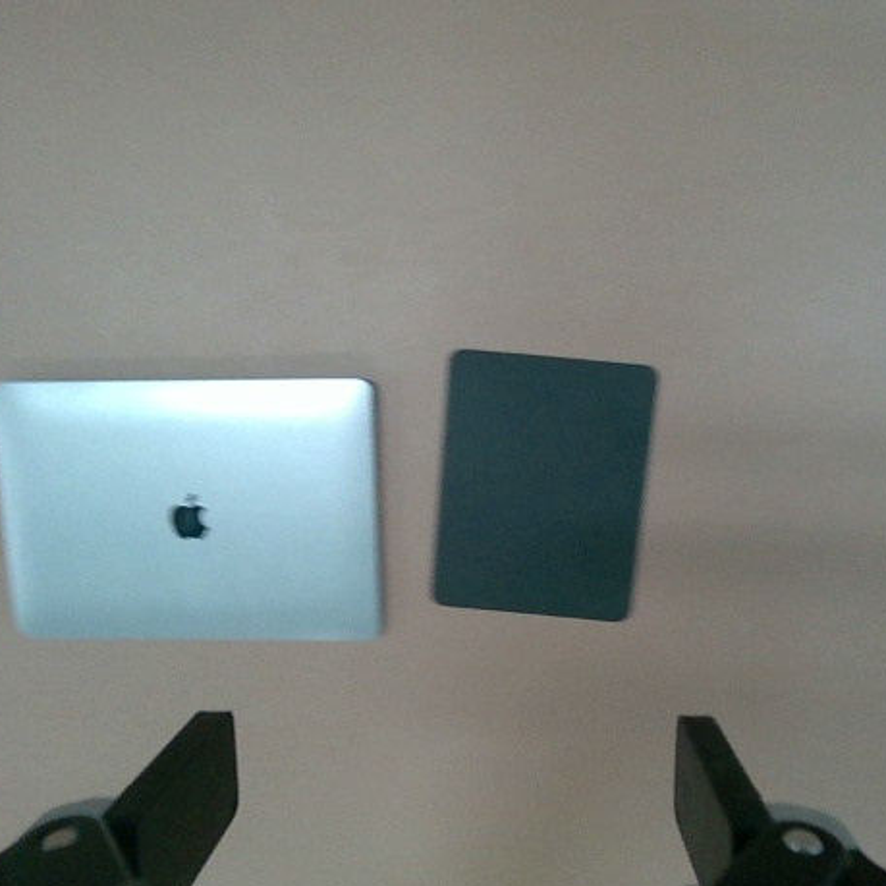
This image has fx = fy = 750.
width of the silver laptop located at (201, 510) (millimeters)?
211 millimeters

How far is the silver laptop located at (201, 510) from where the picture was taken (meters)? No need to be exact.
0.60 meters

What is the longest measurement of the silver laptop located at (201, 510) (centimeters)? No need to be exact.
31 centimeters

